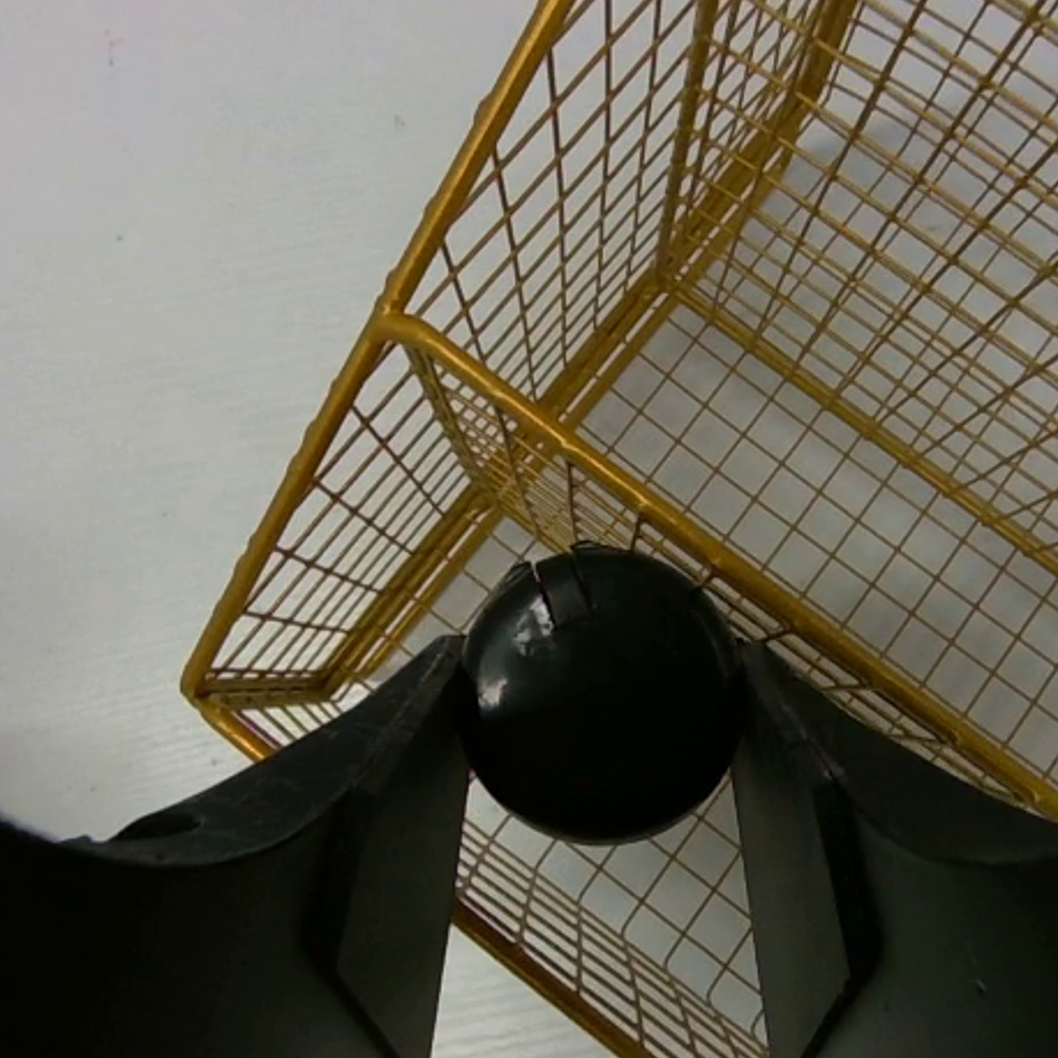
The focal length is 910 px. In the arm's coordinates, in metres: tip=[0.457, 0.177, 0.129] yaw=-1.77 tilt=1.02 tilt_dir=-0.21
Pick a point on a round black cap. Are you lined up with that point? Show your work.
Round black cap: pixel (604, 687)
Where the gripper would land, going straight down: (599, 659)
Offset right in the picture ~ 0.001 m
Offset up in the picture ~ -0.004 m
Picture right, in the arm's axes = (cos(yaw), sin(yaw)) = (cos(-1.77), sin(-1.77)) = (-0.198, -0.980)
Picture up, in the arm's axes = (-sin(yaw), cos(yaw)) = (0.980, -0.198)
Move = offset right * picture right + offset up * picture up = 0.001 * (-0.198, -0.980) + (-0.004) * (0.980, -0.198) = (-0.004, 0.000) m
Target = tip + move = (0.457, 0.177) + (-0.004, 0.000) = (0.453, 0.177) m
Distance to move = sqrt((-0.004)**2 + 0.000**2) = 0.004 m
Lined up (within 0.02 m)? 0.004 < 0.02, so yes
